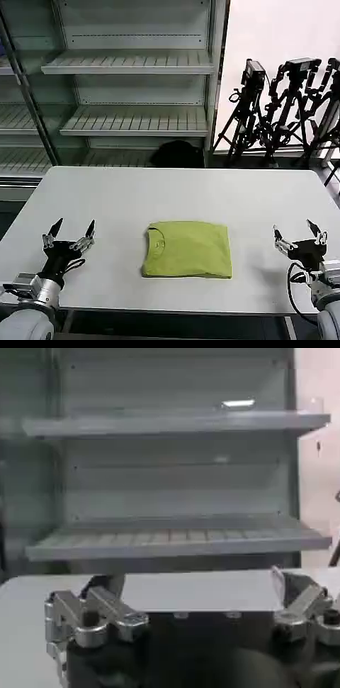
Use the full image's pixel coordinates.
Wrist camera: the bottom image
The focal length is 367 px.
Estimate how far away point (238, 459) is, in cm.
142.9
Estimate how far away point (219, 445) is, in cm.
142.4
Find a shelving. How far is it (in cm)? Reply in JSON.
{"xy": [177, 424], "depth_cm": 104.5}
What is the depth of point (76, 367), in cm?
141.3
